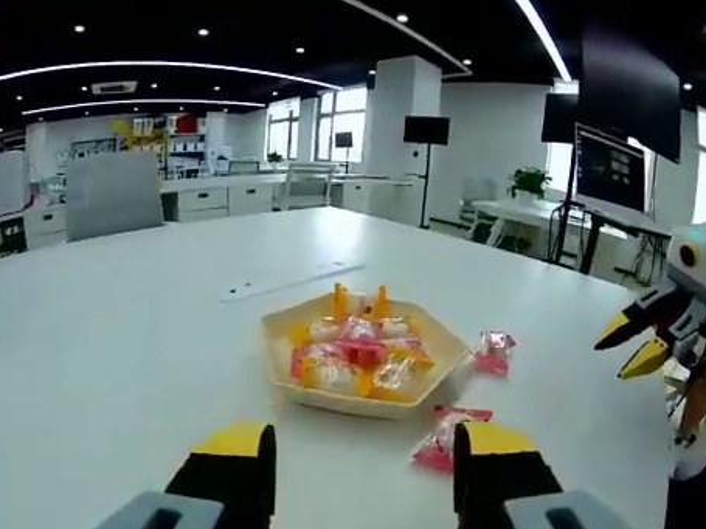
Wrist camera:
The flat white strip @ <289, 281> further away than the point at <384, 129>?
no

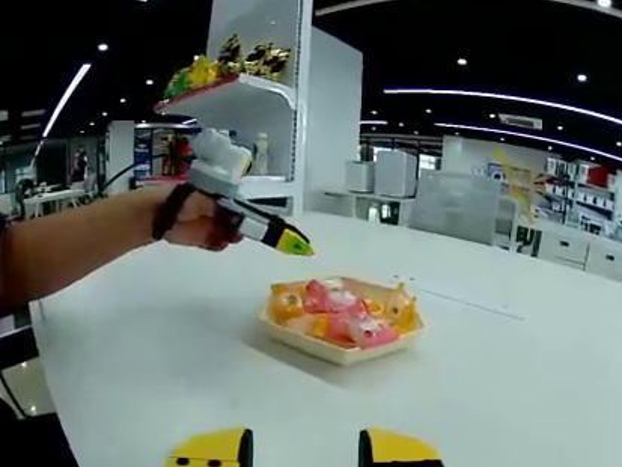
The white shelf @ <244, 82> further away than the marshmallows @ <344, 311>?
yes

